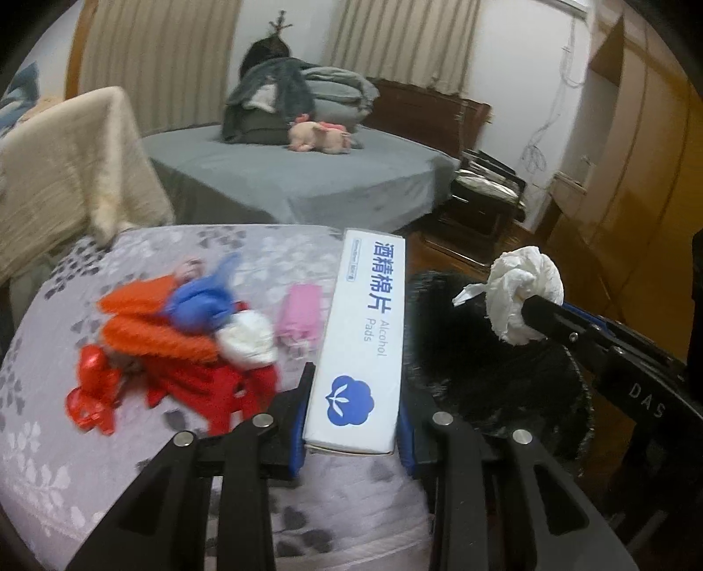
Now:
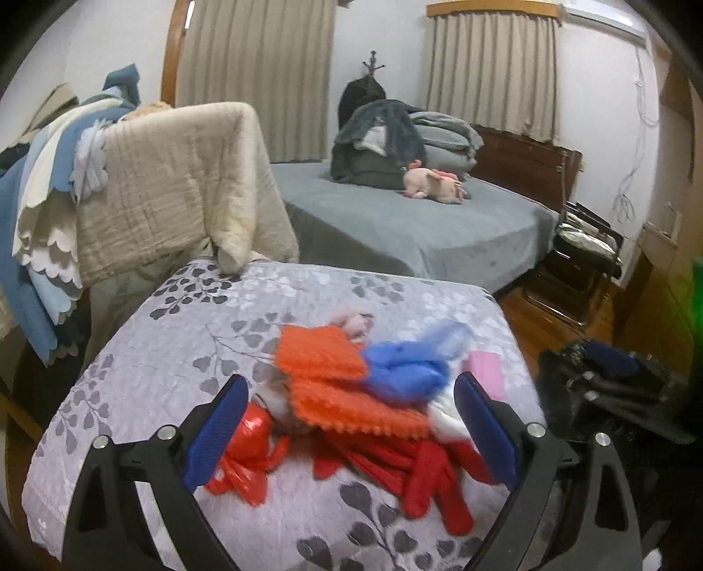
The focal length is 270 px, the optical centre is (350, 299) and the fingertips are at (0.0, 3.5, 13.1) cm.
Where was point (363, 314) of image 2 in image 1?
[192, 261]
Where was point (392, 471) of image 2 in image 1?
[198, 396]
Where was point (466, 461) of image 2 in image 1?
[265, 386]
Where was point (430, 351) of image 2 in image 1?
[211, 281]
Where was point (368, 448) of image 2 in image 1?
[176, 376]
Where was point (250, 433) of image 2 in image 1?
[89, 369]
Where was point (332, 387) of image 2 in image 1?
[140, 322]
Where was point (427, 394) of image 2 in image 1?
[210, 321]
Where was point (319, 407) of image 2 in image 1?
[122, 338]
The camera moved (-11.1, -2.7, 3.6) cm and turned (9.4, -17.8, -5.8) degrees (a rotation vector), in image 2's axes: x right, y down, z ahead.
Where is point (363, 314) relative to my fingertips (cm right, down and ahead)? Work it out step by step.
Match in image 1: (192, 261)
Lens distortion: too large to triangulate
Depth ≈ 30.9 cm
Right of the camera = (x − centre x) × depth ÷ focal length = (363 − 350) × 30.9 ÷ 270 = 1.5 cm
Down from the camera = (y − centre y) × depth ÷ focal length = (314 − 299) × 30.9 ÷ 270 = 1.7 cm
From the fingertips = (right, down, depth) − fingertips = (1.5, 1.7, 30.9) − (0.0, 3.5, 13.1) = (1.5, -1.8, 17.8) cm
Between the fingers? no
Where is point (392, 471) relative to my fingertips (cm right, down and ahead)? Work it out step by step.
Match in image 1: (198, 396)
Lens distortion: too large to triangulate
Depth ≈ 18.2 cm
Right of the camera ≈ 3.3 cm
Down from the camera ≈ 13.8 cm
From the fingertips = (right, down, depth) − fingertips = (3.3, 13.8, 18.2) − (0.0, 3.5, 13.1) = (3.3, 10.3, 5.1) cm
Between the fingers? no
